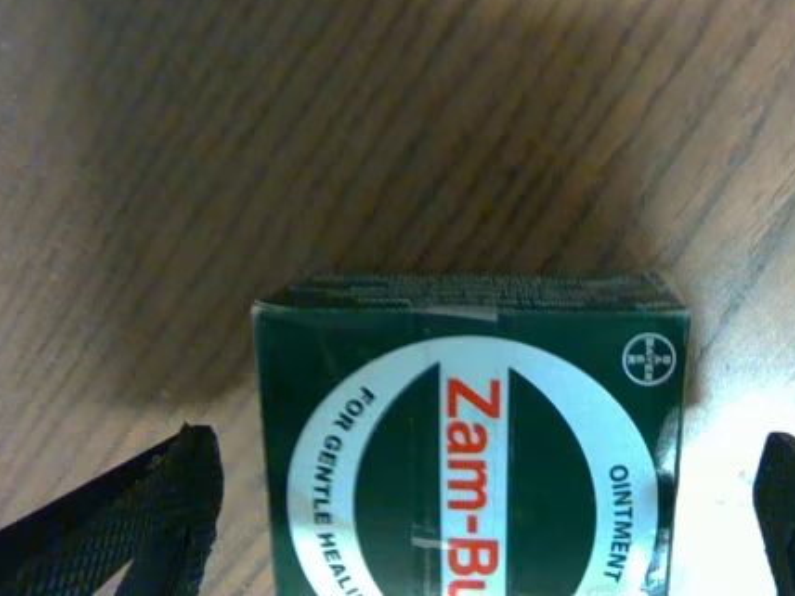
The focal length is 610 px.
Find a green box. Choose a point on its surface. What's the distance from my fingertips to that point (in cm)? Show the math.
Where the fingertips would meet: at (485, 480), depth ≈ 9.5 cm
Green box: at (474, 392), depth ≈ 8.7 cm
Ahead = object depth - fingertip depth = 8.7 - 9.5 = -0.8 cm
Right of the fingertips ≈ -0.2 cm
Down from the fingertips ≈ -1.6 cm
Straight-line distance = √(ahead² + right² + down²) = √((-0.8)² + (-0.2)² + (-1.6)²) = 1.8 cm
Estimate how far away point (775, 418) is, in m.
0.112
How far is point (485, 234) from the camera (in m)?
0.109
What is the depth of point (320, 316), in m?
0.087
